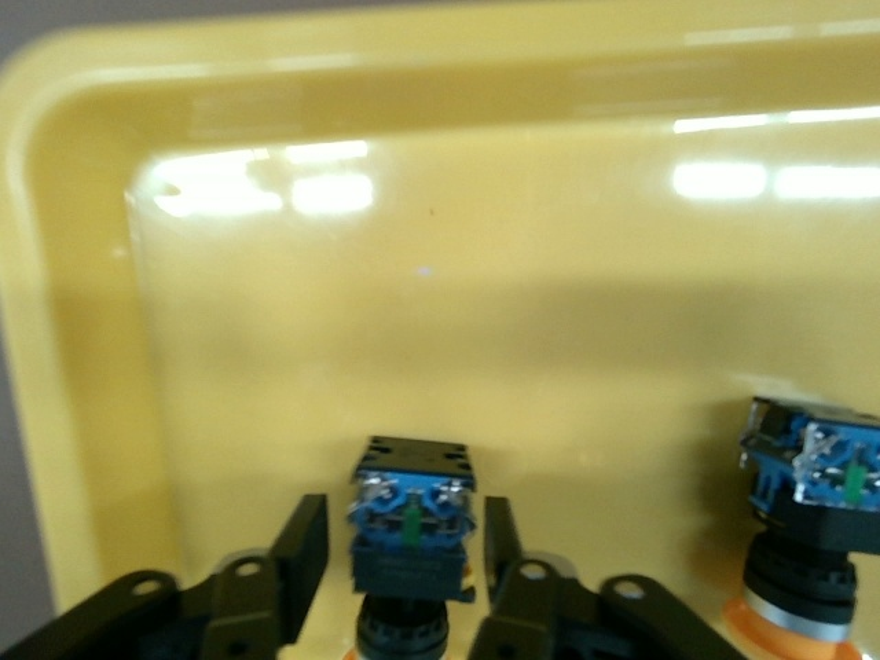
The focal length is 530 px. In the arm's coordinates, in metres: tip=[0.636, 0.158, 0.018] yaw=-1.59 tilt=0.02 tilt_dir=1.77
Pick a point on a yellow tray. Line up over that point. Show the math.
Yellow tray: pixel (536, 234)
Going straight down, the gripper lands at: (408, 525)
Gap right in the image: about 0.041 m
Gap up in the image: about 0.089 m
Image right, in the arm's axes = (cos(yaw), sin(yaw)) = (cos(-1.59), sin(-1.59)) = (-0.019, -1.000)
Image up, in the arm's axes = (-sin(yaw), cos(yaw)) = (1.000, -0.019)
Move = gap right * image right + gap up * image up = 0.041 * (-0.019, -1.000) + 0.089 * (1.000, -0.019) = (0.088, -0.043) m
Target = tip + move = (0.636, 0.158) + (0.088, -0.043) = (0.724, 0.115) m
Distance to move = sqrt(0.088^2 + (-0.043)^2) = 0.098 m
Lined up to begin with (within 0.02 m)? 0.098 >= 0.02, so no
